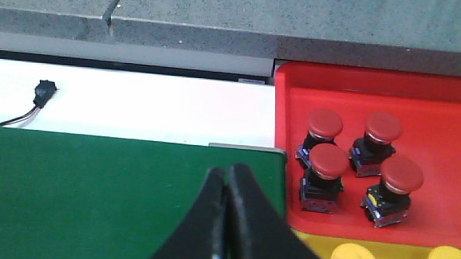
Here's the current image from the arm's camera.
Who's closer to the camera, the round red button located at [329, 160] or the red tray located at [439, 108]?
The round red button
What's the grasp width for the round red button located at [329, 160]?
0.034 m
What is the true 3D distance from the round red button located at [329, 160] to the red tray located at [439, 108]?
0.257 m
